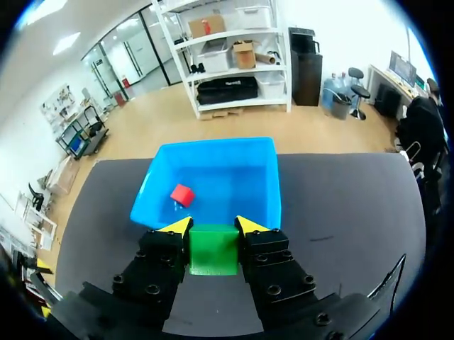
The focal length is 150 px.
The red cube at pixel column 182, row 195 is approximately 39 millimeters in width.
Weighing the blue plastic box against the green cube at pixel column 213, row 249 for camera distance, the nearer is the green cube.
The green cube at pixel column 213, row 249 and the blue plastic box at pixel column 206, row 145 sit about 212 millimeters from each other.
From the viewpoint of this photo, the red cube at pixel column 182, row 195 is 261 millimeters away.
